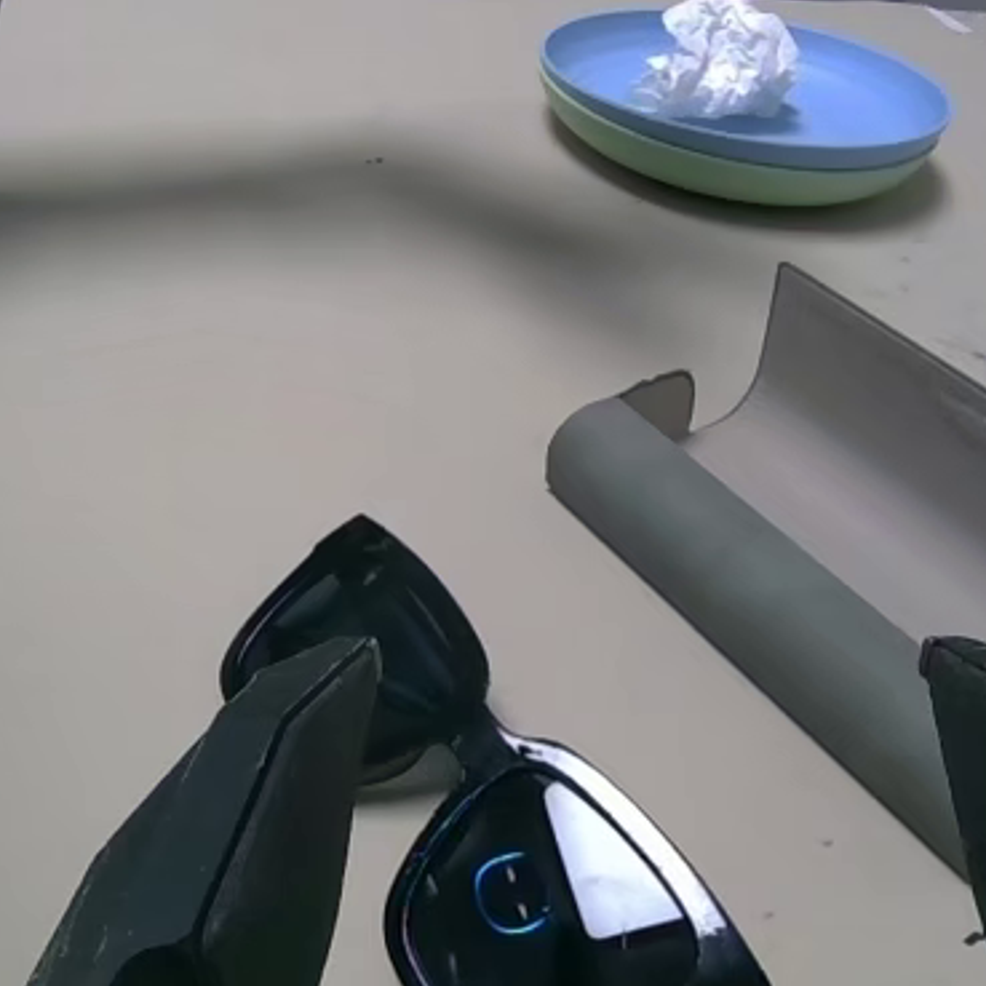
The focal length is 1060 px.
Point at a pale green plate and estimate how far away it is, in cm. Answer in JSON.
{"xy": [757, 175], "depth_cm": 42.5}
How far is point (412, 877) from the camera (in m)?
0.190
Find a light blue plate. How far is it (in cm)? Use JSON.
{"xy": [837, 73], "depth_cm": 53.5}
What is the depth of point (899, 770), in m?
0.226
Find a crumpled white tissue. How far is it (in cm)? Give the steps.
Position in the image: (722, 49)
Opposite edges: (675, 50), (787, 87)
Apparent size = √((787 - 675)² + (87 - 50)²) = 118 px
Real size ≈ 5.3 cm
Distance = focal length × real size / apparent size = 1060 × 5.3 / 118 = 47.6 cm
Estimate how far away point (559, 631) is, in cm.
25.5
